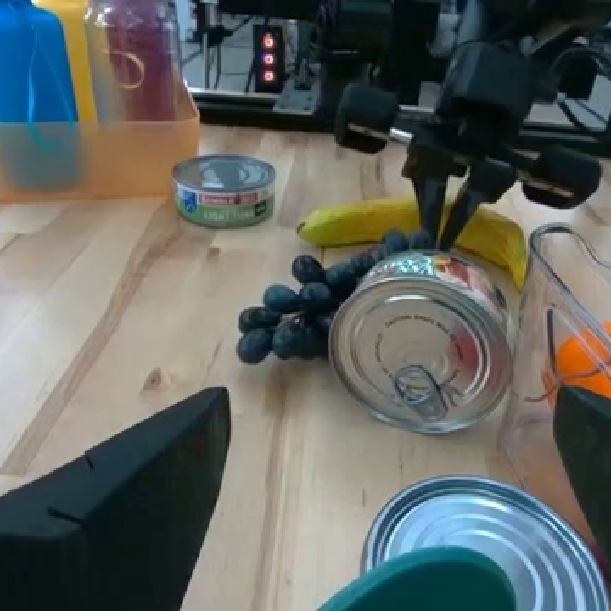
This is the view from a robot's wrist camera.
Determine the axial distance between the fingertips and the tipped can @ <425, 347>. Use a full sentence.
For the fingertips to be even with the tipped can @ <425, 347>, the arm must advance 0.132 m.
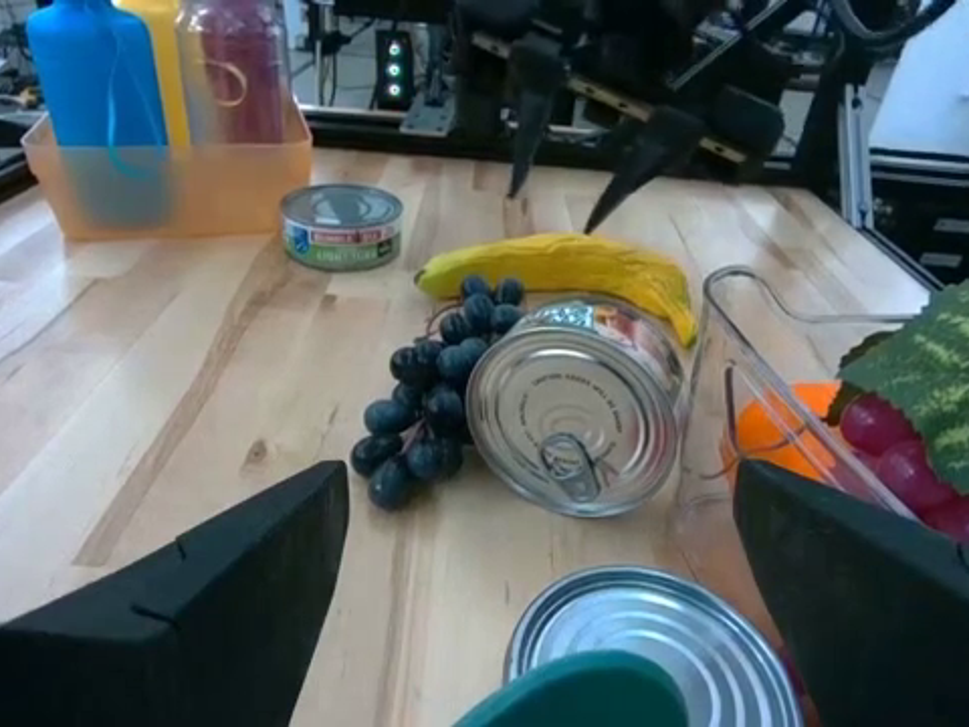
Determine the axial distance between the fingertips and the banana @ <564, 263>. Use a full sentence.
For the fingertips to be even with the banana @ <564, 263>, the arm must advance 0.339 m.
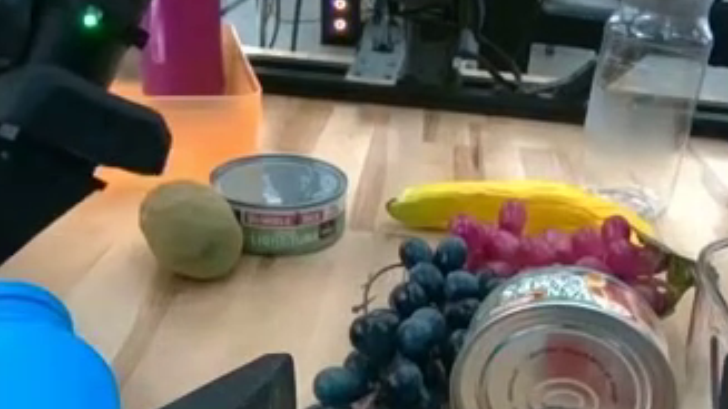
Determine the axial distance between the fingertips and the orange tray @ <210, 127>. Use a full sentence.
For the fingertips to be even with the orange tray @ <210, 127>, the arm must advance 0.392 m.
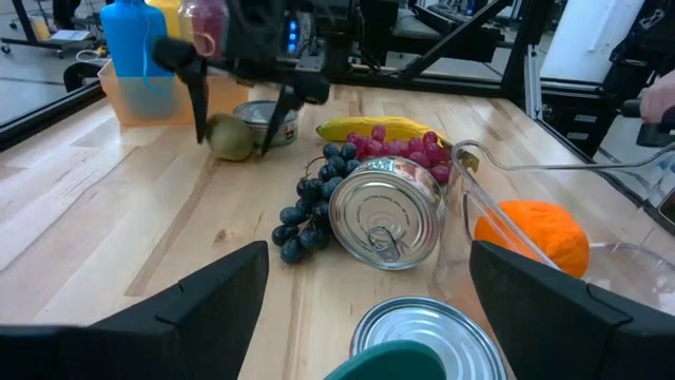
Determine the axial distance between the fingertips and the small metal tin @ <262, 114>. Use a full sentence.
For the fingertips to be even with the small metal tin @ <262, 114>, the arm must advance 0.350 m.
